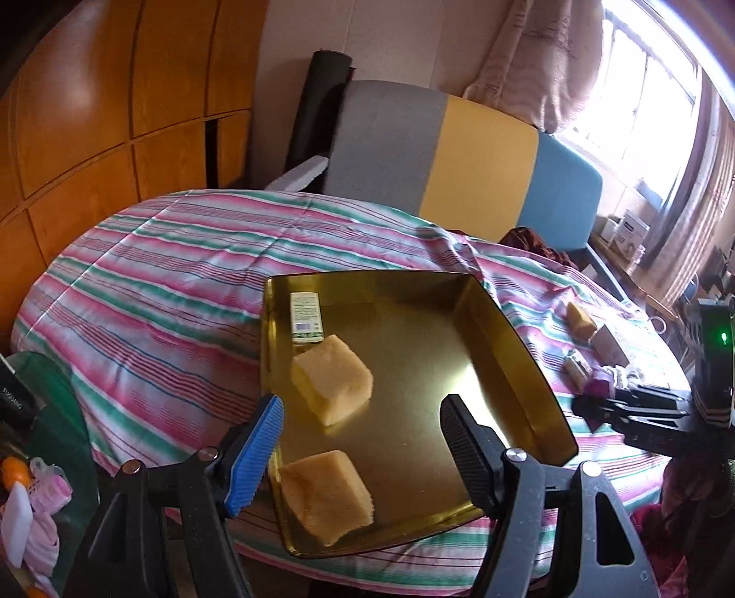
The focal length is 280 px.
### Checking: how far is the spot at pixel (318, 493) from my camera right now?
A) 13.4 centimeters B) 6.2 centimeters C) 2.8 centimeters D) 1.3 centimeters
A

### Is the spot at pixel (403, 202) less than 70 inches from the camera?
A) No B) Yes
B

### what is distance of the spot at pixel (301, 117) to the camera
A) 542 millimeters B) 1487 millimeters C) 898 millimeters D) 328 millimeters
C

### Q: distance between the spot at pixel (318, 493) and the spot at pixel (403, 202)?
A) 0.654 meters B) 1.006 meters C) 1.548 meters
B

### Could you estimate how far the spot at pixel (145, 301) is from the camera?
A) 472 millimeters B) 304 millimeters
B

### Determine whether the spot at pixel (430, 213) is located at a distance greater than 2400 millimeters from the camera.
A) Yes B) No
B

